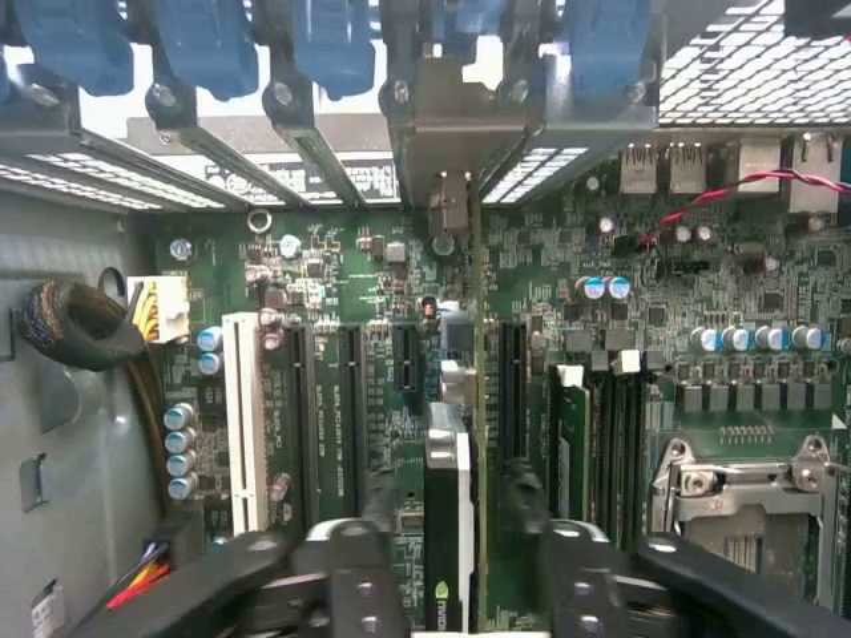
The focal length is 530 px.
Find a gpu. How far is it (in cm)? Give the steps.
Location: (451, 532)
Edges: (424, 517), (474, 517)
Span in pixels = 474 - 424 = 50 px
Physical span ≈ 1.3 cm
Distance from the camera = focal length * physical span / span in pixels = 530 * 1.3 / 50 = 13.8 cm
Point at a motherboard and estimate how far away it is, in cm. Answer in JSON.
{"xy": [346, 265], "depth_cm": 20.0}
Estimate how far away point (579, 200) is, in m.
0.199
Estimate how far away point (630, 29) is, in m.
0.076
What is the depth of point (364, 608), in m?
0.080
